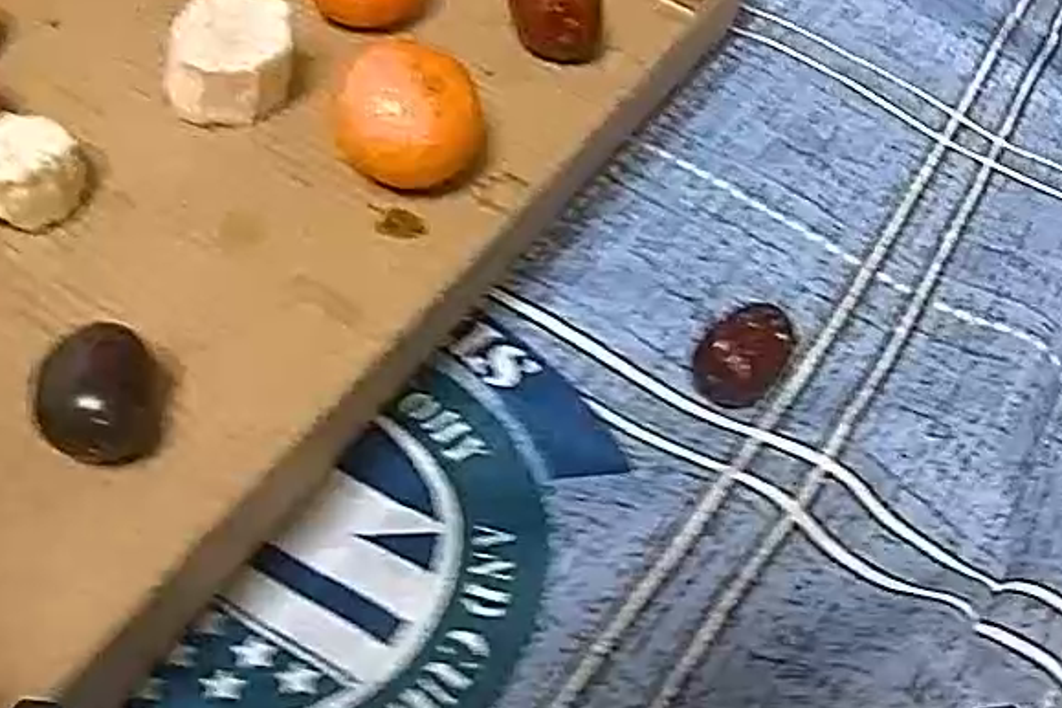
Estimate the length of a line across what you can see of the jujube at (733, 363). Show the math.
Actual size ≈ 2.7 cm
Endpoints: (701, 397), (785, 312)
Size in the image = √((785 − 701)² + (397 − 312)²) = 120 px
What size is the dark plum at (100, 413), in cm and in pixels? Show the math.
Actual size ≈ 2.8 cm
Endpoints: (100, 321), (100, 466)
Size in the image = 466 − 321 = 145 px
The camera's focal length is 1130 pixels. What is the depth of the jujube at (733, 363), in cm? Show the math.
Depth = focal length × actual size / size in the image = 1130 × 2.7 / 120 = 25.4 cm
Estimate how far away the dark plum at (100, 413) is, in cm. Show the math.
Depth = focal length × actual size / size in the image = 1130 × 2.8 / 145 = 21.8 cm
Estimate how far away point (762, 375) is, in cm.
24.2
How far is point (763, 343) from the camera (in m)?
0.242
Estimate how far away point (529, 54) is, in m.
0.308
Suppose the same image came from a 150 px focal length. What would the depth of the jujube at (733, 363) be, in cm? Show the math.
Depth = focal length × actual size / size in the image = 150 × 2.7 / 120 = 3.4 cm
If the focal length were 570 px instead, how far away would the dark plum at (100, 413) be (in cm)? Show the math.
Depth = focal length × actual size / size in the image = 570 × 2.8 / 145 = 11.0 cm
